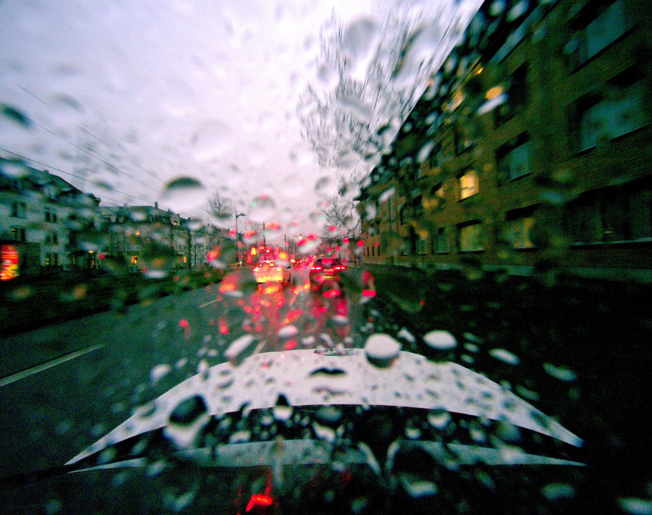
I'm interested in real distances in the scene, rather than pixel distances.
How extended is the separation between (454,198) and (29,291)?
2724 centimetres

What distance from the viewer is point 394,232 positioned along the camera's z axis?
30.6 meters

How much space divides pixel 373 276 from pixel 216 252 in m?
13.8

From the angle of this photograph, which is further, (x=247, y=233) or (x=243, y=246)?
(x=243, y=246)

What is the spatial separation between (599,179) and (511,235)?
463 cm

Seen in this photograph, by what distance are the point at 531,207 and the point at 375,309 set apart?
9.45 metres

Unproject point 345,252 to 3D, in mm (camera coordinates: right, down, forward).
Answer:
(726, -174, 11568)

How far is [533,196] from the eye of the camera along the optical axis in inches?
440

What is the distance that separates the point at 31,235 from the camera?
113ft

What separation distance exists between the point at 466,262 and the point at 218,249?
19247 millimetres

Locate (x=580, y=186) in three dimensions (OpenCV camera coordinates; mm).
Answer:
(9474, -2614, 9231)

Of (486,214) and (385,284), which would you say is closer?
(385,284)

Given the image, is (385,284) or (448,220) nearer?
(385,284)

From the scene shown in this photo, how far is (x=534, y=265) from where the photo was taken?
36.9ft

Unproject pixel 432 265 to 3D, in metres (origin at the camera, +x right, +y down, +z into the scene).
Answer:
(8.78, 0.78, 21.01)

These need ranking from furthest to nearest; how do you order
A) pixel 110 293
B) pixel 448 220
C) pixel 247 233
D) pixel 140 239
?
pixel 140 239, pixel 247 233, pixel 448 220, pixel 110 293

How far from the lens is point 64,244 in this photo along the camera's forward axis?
39259 millimetres

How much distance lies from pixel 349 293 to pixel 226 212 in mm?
15537

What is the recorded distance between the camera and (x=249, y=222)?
114 feet

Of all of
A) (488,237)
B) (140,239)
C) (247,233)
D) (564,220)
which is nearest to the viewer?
(564,220)

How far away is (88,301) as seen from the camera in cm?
806

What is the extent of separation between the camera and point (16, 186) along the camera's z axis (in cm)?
3317

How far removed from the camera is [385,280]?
1369 centimetres
